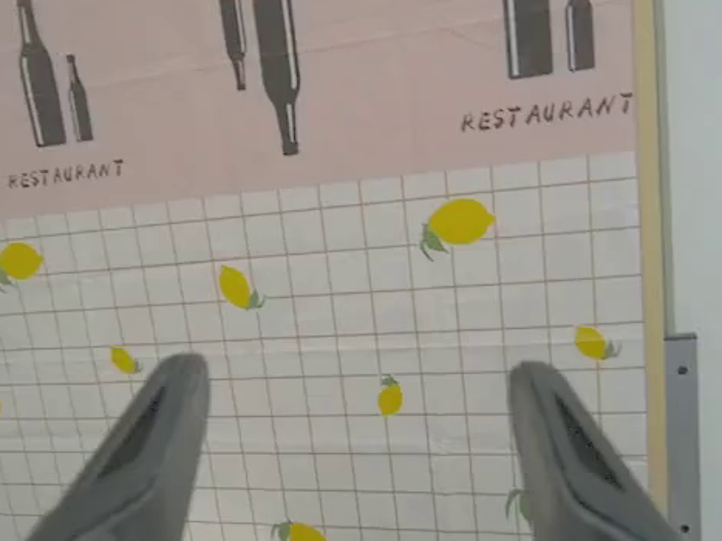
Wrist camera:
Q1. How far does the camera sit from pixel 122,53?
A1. About 36.7 in.

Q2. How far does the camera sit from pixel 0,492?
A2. About 43.9 in.

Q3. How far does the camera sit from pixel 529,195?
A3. About 33.0 in.

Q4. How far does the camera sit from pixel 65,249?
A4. About 39.6 in.

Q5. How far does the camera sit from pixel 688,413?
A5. About 39.4 in.

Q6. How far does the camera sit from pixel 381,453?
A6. About 36.9 in.

